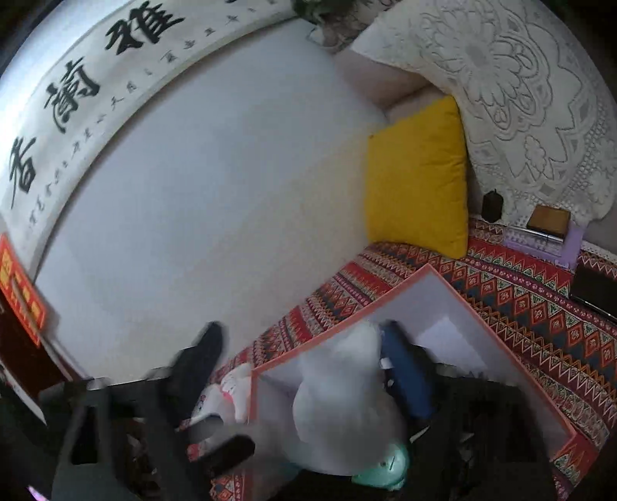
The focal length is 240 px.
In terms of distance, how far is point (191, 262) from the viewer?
0.66 meters

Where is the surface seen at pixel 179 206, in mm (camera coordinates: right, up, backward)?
(-364, 161, -615)

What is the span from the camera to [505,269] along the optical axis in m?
0.31

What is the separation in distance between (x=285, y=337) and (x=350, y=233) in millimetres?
386

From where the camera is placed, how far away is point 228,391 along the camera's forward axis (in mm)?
458

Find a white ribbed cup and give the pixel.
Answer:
(339,409)

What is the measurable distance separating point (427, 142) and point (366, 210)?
12.21 inches

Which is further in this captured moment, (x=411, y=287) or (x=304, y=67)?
(x=304, y=67)

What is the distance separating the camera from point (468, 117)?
34.3 centimetres

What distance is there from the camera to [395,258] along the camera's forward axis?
588 millimetres

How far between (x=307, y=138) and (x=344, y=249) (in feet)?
1.24

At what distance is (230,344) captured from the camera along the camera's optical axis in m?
0.76

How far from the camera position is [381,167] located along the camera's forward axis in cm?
61.0

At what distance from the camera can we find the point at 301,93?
61.1cm

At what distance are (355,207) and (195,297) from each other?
23.22 inches

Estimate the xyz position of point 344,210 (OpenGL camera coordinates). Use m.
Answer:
(0.135, 0.163, -0.737)

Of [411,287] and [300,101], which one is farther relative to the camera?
[300,101]

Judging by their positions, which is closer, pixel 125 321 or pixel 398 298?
pixel 398 298

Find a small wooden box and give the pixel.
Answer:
(548, 220)
